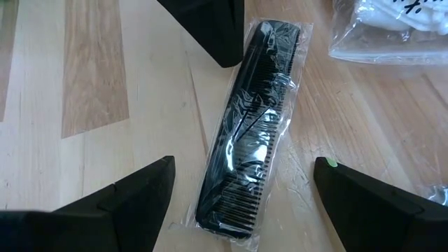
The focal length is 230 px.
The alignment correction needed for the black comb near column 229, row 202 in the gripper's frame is 0.8 cm left and 1.8 cm down.
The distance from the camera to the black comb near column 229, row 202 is 11.1 cm.
